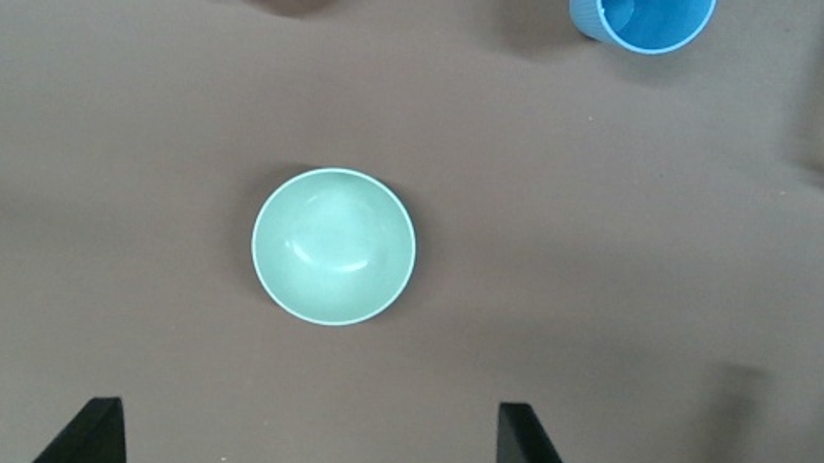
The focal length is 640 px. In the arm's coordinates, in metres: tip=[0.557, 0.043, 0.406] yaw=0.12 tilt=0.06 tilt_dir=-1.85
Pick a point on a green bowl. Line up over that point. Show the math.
Green bowl: at (334, 240)
Going straight down, the gripper lands at: (351, 178)
Gap right in the image: about -0.017 m
Gap up in the image: about -0.058 m
Image right, in the arm's axes = (cos(yaw), sin(yaw)) = (cos(0.12), sin(0.12)) = (0.993, 0.120)
Image up, in the arm's axes = (-sin(yaw), cos(yaw)) = (-0.120, 0.993)
Move = gap right * image right + gap up * image up = -0.017 * (0.993, 0.120) + (-0.058) * (-0.120, 0.993) = (-0.010, -0.060) m
Target = tip + move = (0.557, 0.043) + (-0.010, -0.060) = (0.547, -0.017) m
Distance to move = sqrt((-0.010)^2 + (-0.060)^2) = 0.061 m
Lined up to begin with (within 0.02 m)? 0.061 >= 0.02, so no
